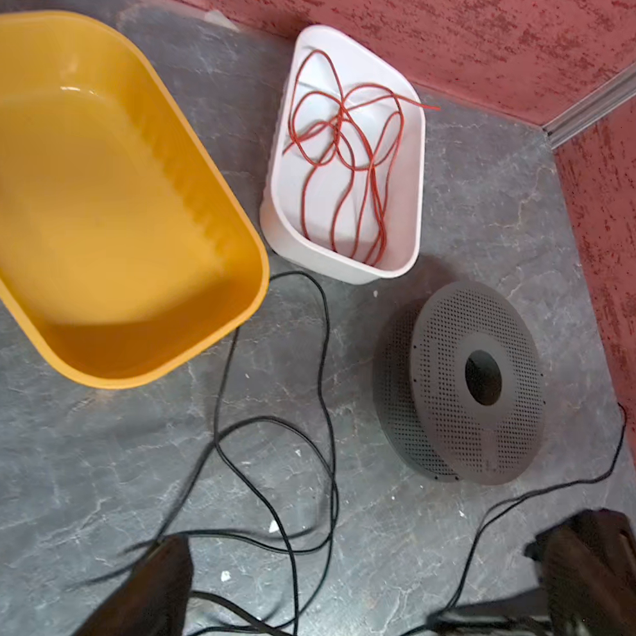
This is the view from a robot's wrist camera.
(1) Which direction and how far sideways to align the fingertips with the dark perforated spool near (x=463, y=382)?
Solution: 10.1 cm to the right
(2) From the tips of the fingers, how far forward along the approach axis is the dark perforated spool near (x=463, y=382)?
Solution: approx. 29.9 cm
